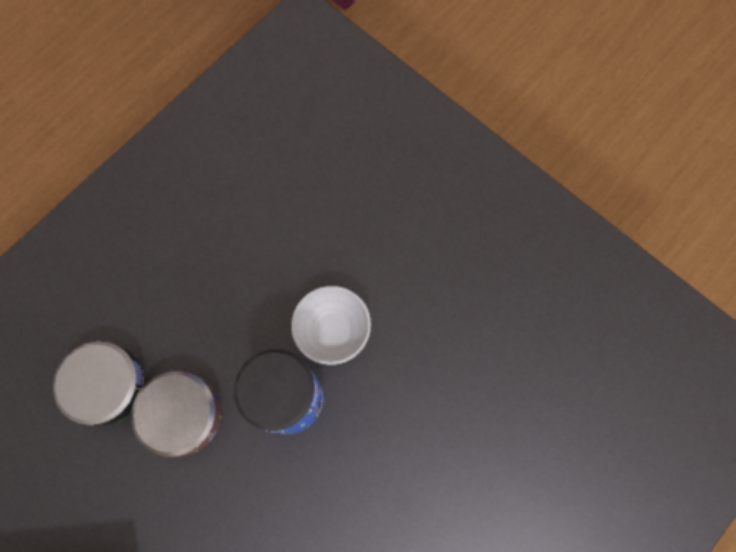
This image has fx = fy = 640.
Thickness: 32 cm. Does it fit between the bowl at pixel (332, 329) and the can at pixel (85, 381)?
nope
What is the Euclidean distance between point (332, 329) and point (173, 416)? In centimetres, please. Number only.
19
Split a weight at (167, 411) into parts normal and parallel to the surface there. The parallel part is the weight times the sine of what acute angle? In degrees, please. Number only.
0
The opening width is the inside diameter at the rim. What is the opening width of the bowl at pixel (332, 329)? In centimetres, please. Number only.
8
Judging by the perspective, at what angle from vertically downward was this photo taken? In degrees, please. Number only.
15
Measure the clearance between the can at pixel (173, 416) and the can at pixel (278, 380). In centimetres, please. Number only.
4
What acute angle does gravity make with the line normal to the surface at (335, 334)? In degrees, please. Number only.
0
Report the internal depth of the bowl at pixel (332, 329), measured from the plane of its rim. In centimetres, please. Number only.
3
